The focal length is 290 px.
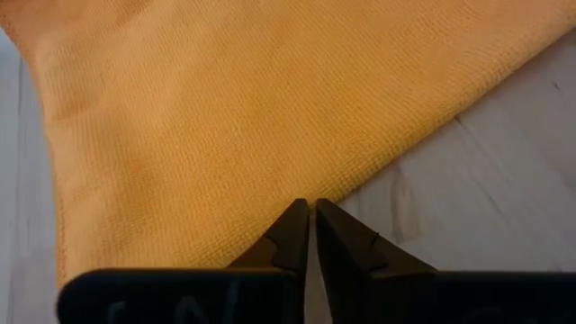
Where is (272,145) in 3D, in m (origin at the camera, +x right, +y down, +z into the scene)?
(-0.008, -0.008, 0.125)

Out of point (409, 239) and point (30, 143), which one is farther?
point (30, 143)

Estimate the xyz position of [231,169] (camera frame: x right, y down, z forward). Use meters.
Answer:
(-0.025, 0.002, 0.125)

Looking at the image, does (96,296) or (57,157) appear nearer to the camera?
(96,296)

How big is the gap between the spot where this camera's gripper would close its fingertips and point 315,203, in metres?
0.005

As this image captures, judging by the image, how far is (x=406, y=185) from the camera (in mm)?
110

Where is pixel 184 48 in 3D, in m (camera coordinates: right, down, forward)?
(-0.058, -0.063, 0.157)

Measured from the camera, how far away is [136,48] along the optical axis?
165 mm

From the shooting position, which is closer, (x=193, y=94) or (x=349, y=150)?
(x=349, y=150)

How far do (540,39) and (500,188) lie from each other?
0.063 metres

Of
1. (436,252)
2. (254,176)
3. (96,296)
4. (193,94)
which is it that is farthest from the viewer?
(193,94)

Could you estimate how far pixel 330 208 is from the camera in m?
0.096

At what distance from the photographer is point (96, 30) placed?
17.7 cm

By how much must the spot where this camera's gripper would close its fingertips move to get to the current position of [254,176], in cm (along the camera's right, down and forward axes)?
(-2.5, -1.4, 1.2)

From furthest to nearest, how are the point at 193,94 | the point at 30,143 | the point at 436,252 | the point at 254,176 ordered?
the point at 30,143
the point at 193,94
the point at 254,176
the point at 436,252

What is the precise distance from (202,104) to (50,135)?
0.085 metres

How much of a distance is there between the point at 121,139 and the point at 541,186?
0.177m

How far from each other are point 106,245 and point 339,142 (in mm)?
106

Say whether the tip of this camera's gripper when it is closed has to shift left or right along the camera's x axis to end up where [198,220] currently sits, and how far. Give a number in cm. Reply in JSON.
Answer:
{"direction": "left", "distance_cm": 4.8}

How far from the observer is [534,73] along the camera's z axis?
11.4 centimetres

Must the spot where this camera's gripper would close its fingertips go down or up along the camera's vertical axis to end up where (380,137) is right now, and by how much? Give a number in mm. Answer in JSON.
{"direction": "up", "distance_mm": 30}

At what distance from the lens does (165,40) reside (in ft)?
0.533

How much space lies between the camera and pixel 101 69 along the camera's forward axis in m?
0.164

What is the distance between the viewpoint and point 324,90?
0.423 feet

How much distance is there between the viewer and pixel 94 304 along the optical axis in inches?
1.41

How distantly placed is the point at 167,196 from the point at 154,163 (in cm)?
1.9

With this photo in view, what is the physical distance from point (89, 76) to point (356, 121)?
151mm
